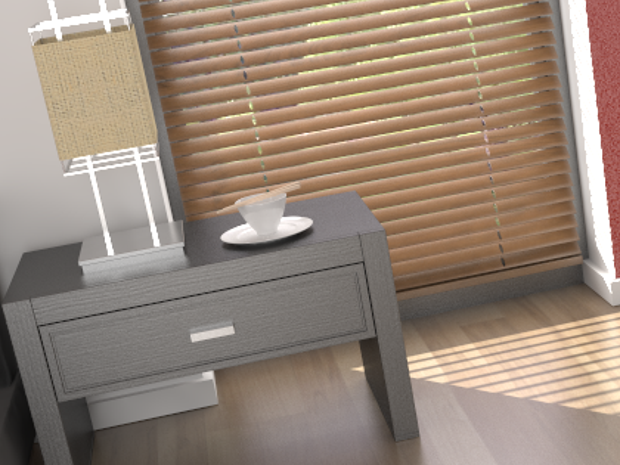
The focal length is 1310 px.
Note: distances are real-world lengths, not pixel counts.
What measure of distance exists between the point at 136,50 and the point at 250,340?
0.57 m

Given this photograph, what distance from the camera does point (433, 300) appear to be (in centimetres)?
328

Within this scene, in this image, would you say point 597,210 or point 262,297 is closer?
point 262,297

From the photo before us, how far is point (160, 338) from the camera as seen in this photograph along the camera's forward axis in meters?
2.45

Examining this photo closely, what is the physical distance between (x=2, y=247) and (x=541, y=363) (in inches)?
45.9

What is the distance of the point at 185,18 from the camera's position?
3050mm

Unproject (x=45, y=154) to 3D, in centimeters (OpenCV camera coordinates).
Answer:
(-54, -16, 280)

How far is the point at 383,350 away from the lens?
8.20 feet

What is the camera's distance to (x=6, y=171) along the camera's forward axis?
110 inches

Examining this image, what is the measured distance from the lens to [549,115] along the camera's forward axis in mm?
3168

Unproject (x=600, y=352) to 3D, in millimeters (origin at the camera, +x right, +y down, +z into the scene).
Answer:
(634, 260, 2813)

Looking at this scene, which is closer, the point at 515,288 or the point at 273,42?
the point at 273,42

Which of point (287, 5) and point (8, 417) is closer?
point (8, 417)

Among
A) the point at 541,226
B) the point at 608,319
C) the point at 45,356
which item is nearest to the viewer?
the point at 45,356

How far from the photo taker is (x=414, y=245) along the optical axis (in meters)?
3.23

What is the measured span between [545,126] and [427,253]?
1.39ft

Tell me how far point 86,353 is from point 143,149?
544 mm

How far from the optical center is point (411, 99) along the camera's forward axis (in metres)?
3.20

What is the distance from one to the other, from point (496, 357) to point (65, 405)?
0.95m

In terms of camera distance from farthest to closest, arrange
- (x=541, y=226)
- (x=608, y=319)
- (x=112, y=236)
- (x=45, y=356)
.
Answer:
(x=541, y=226)
(x=608, y=319)
(x=112, y=236)
(x=45, y=356)

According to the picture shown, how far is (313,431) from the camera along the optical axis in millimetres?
2672

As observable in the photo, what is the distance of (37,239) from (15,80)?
0.33m

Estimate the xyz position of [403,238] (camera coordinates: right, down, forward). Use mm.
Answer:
(230, 14, 3211)
